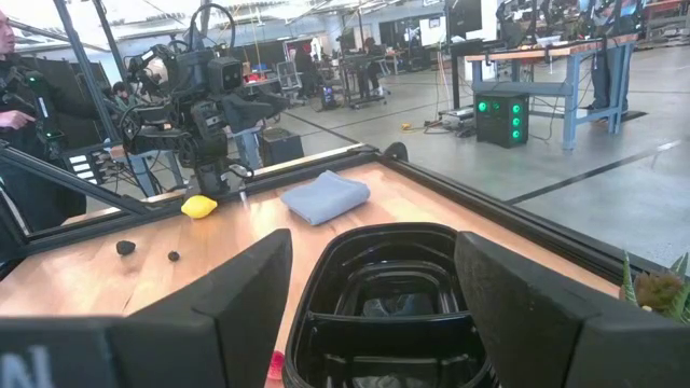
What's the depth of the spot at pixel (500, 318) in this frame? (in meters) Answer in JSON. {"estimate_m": 0.084}
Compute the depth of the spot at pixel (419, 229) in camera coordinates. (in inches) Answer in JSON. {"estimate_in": 16.3}
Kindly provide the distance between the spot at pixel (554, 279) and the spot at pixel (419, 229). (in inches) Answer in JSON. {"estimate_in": 13.5}
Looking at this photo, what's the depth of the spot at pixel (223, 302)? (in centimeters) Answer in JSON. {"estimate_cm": 6.1}
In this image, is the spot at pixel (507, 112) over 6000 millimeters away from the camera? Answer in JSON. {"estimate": false}
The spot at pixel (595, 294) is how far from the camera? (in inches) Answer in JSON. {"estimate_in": 2.7}
